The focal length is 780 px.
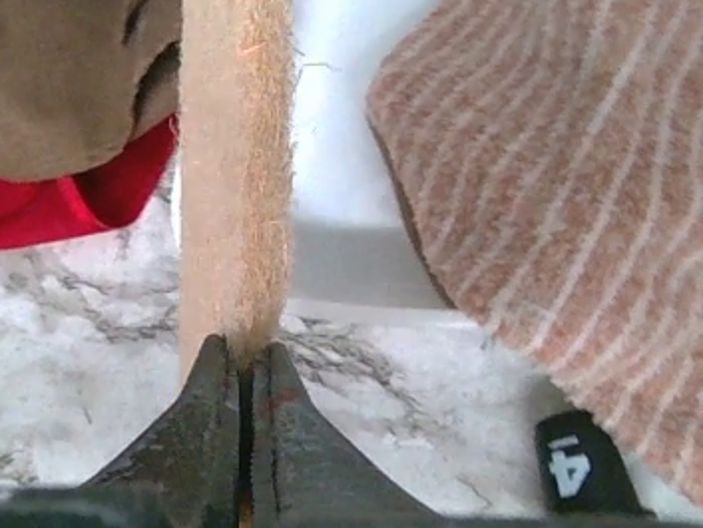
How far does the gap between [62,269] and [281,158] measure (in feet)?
0.976

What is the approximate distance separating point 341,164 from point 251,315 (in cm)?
22.9

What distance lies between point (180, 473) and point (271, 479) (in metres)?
0.010

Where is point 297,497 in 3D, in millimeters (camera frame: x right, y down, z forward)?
(-5, 23, 76)

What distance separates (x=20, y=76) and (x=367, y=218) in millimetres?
196

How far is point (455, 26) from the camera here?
0.326 meters

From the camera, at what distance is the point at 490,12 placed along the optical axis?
0.323 metres

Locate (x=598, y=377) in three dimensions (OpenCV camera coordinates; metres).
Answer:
(0.078, 0.036, 0.260)

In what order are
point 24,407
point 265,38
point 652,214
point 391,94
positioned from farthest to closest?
1. point 24,407
2. point 391,94
3. point 652,214
4. point 265,38

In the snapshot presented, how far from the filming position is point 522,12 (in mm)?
308

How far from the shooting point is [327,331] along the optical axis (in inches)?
13.26

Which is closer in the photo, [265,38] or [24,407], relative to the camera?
[265,38]

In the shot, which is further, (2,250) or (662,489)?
(2,250)

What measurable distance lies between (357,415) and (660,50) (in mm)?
173

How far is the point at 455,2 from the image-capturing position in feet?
1.100

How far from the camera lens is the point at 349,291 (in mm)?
339

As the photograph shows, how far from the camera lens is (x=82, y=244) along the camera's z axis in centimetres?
39.8

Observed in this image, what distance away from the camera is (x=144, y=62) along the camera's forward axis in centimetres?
35.3

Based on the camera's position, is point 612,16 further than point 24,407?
No

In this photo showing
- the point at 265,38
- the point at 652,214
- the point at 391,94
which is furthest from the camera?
the point at 391,94

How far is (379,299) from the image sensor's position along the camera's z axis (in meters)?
0.333

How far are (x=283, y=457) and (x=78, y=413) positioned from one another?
0.312 meters

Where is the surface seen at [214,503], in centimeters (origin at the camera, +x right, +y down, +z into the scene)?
(-1.3, 2.3, 7.4)
